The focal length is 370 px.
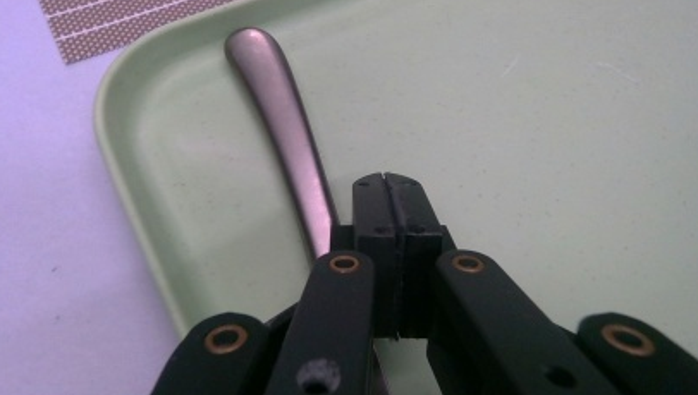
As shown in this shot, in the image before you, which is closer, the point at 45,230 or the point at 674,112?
the point at 45,230

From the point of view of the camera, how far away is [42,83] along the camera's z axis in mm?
128

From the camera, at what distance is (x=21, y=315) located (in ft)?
0.325

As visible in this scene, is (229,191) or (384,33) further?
(384,33)

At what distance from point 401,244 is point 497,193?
59 millimetres

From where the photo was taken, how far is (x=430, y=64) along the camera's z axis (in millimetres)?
141

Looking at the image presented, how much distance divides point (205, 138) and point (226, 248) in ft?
0.124

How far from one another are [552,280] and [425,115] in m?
0.067

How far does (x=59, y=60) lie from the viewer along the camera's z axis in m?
0.132

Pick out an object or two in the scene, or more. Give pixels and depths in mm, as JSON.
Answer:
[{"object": "metal utensil handle", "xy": [282, 124], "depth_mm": 121}]

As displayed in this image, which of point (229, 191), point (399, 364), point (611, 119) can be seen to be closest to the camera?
point (399, 364)

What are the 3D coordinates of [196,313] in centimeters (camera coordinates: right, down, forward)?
(-4.0, 3.1, 9.7)

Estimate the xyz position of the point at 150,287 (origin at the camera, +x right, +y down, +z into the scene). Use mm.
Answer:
(-56, 26, 104)

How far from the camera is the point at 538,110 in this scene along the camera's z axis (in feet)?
0.449

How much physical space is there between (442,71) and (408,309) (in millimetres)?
96

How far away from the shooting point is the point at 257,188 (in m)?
0.115

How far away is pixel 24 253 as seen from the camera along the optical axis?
105mm

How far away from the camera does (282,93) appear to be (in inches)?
4.95
